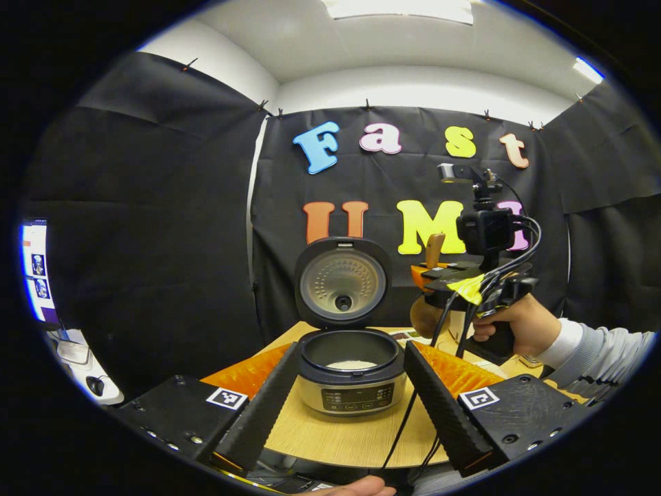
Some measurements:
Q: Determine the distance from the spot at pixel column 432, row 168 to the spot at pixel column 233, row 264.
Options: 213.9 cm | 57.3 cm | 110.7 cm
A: 110.7 cm
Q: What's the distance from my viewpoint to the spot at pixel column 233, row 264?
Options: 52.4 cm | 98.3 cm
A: 98.3 cm
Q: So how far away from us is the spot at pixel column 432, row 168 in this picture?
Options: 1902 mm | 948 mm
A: 948 mm
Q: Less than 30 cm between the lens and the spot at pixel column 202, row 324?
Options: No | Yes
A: No
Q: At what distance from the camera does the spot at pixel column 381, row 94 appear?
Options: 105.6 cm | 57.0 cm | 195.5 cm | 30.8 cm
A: 105.6 cm
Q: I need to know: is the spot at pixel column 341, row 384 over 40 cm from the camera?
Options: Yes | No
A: No
